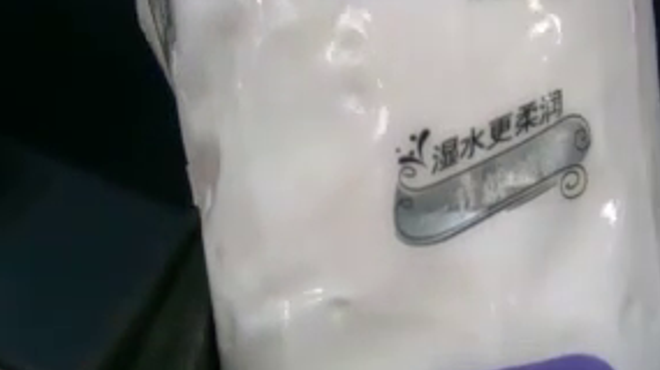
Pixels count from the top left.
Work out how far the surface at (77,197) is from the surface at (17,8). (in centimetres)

23.6 centimetres

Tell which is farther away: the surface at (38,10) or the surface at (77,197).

the surface at (38,10)

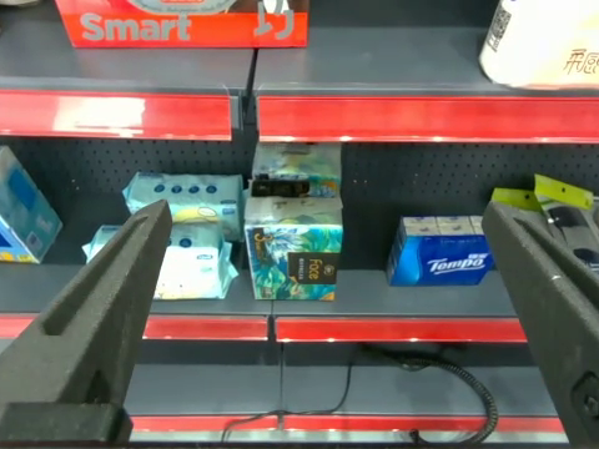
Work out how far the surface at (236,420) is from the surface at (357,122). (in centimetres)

81.8 centimetres

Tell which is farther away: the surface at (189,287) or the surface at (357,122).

the surface at (189,287)

